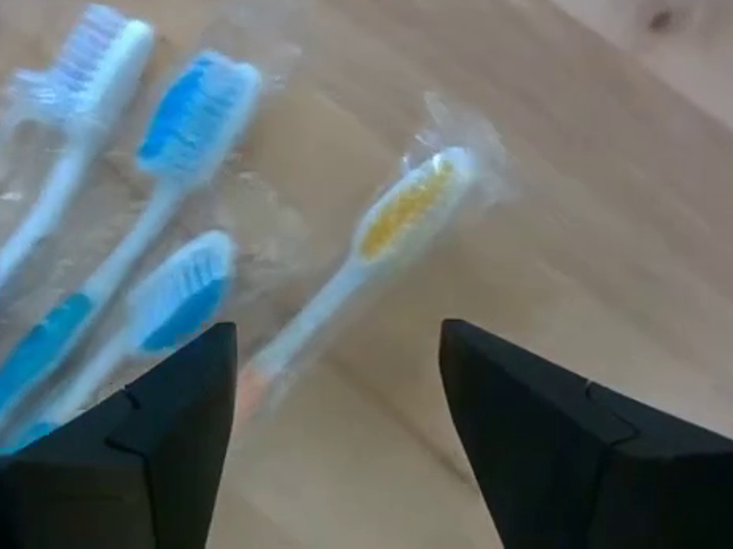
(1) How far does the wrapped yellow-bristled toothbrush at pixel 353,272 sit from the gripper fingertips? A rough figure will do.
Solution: 2 centimetres
